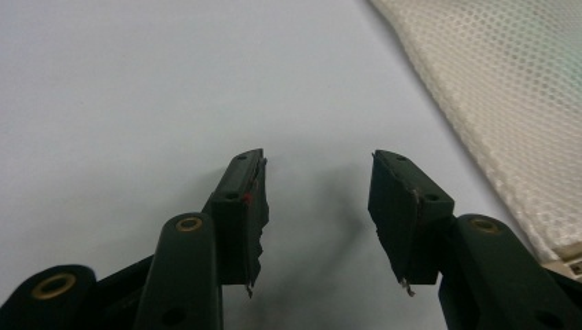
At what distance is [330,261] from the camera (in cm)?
10.9

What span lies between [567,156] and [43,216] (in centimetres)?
22.2

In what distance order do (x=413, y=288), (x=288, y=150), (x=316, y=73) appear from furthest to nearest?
(x=316, y=73)
(x=288, y=150)
(x=413, y=288)

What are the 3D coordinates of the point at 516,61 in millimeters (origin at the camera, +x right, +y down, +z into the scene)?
(121, -56, 159)

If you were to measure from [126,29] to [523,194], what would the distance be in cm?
20.5

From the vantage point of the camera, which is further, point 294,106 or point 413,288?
point 294,106

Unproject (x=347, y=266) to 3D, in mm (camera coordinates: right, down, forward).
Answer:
(21, 37, 109)

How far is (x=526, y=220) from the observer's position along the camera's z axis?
4.70 inches

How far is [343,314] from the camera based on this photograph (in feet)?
0.331

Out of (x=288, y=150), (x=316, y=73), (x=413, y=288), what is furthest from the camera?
(x=316, y=73)

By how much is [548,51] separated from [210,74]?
0.587ft

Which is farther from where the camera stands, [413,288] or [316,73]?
[316,73]

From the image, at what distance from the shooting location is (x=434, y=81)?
15.0 centimetres

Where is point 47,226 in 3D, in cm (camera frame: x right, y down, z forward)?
(-8.9, 2.2, 10.7)

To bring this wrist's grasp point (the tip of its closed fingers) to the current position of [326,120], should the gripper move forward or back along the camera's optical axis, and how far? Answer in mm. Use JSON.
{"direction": "forward", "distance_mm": 25}

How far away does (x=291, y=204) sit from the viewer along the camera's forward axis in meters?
0.118

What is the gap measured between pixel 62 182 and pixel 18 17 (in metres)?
0.106

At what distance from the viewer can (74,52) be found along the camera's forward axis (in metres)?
0.146

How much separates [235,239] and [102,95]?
0.109 meters

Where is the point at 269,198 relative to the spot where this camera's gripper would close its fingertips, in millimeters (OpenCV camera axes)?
(-18, 6, 5)

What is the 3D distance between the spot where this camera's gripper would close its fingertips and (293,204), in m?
0.013

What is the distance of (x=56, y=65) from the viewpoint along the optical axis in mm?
142

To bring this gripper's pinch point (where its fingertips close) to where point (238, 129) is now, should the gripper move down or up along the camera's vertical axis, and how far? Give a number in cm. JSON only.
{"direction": "up", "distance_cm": 2.3}

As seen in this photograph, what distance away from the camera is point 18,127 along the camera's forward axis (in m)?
0.125

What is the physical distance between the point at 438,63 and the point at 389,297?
0.119 m

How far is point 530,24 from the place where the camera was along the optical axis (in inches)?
6.48

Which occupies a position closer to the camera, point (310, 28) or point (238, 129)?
point (238, 129)
